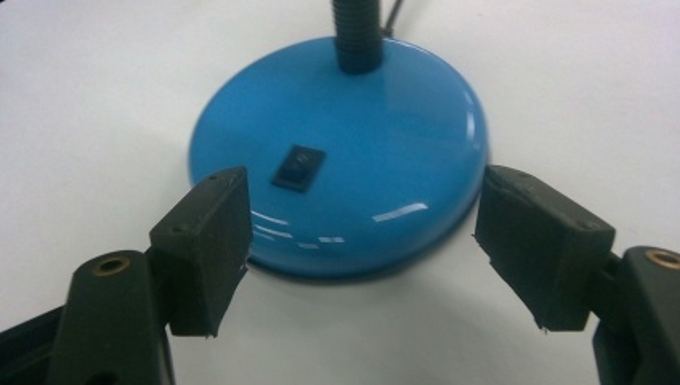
pixel of the black gooseneck - (358, 37)
pixel of the small black switch - (297, 167)
3D dist the surface at (571, 265) to the surface at (651, 151) - 13 centimetres
camera range to the surface at (571, 364) - 11 centimetres
